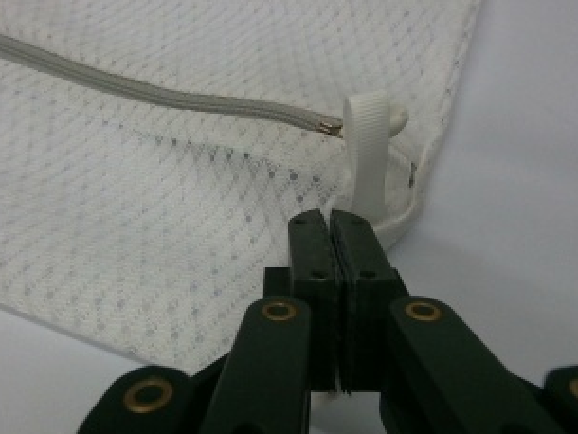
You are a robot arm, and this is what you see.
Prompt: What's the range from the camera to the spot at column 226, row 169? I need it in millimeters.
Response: It's roughly 133 mm from the lens.

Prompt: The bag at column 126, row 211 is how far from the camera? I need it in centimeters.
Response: It's roughly 13.0 cm from the lens.

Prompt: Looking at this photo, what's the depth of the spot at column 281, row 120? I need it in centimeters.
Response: 15.0 cm or so.

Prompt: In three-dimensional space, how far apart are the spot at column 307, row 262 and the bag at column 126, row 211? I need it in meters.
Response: It comes to 0.074 m.

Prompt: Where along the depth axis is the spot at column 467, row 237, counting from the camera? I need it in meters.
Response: Maybe 0.124 m.

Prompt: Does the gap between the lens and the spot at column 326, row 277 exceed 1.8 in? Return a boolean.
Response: True

